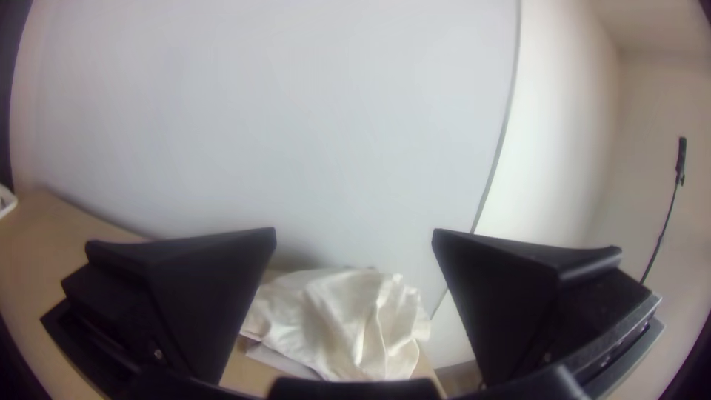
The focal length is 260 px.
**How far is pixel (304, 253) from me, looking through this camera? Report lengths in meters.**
0.673 m

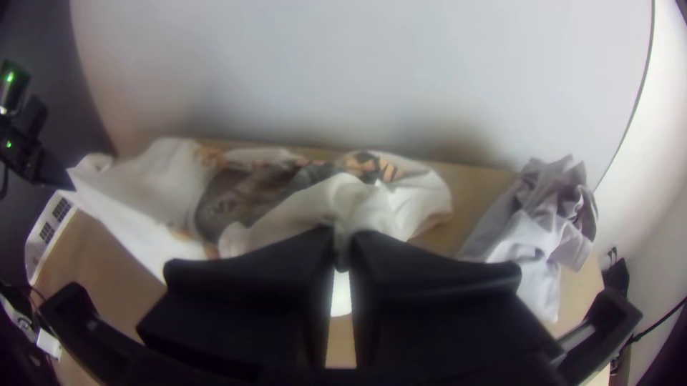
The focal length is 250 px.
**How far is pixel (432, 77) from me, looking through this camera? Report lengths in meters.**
0.457 m

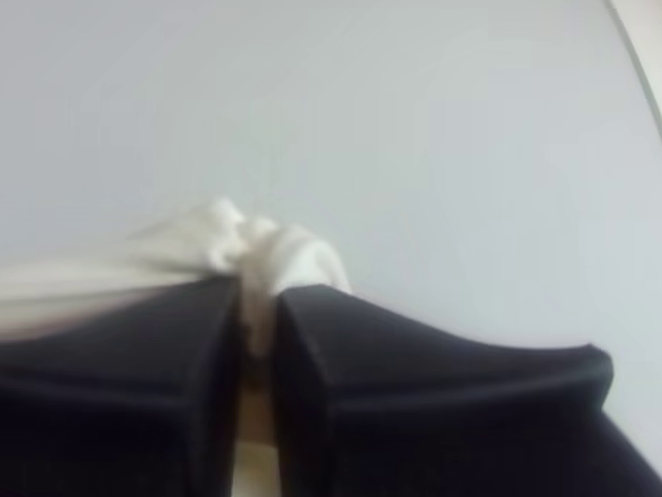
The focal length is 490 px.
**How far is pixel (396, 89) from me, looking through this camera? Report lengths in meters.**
0.408 m

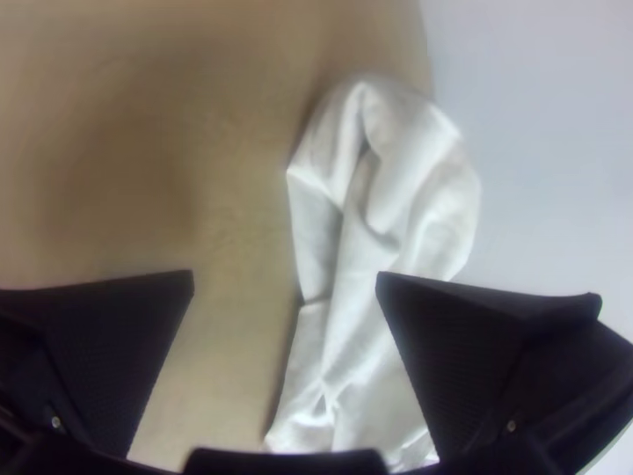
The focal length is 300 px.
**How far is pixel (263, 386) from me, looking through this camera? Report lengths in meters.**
0.171 m

